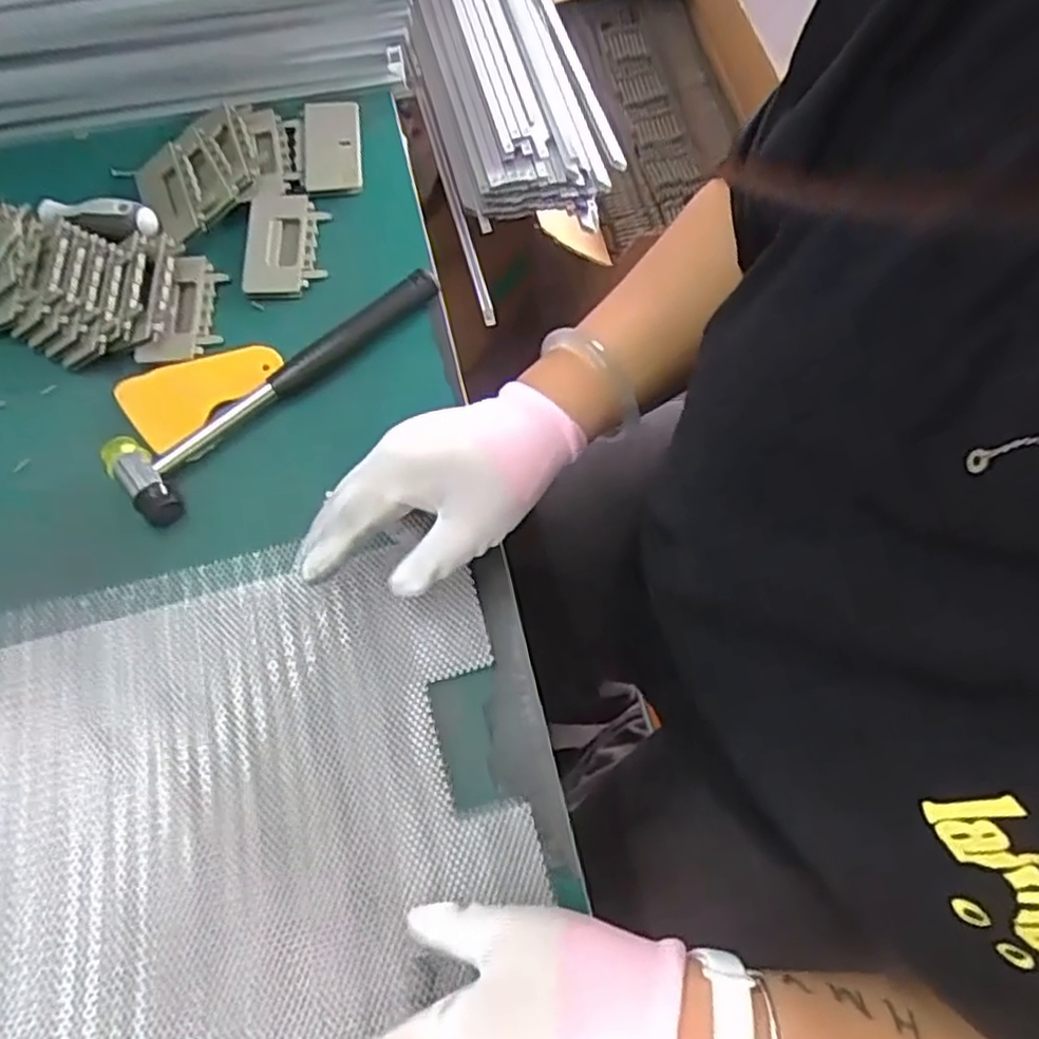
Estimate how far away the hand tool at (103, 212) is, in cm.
53.4
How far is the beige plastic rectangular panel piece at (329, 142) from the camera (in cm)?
57.9
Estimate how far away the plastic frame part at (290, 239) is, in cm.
54.4
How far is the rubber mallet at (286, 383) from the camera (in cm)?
49.3
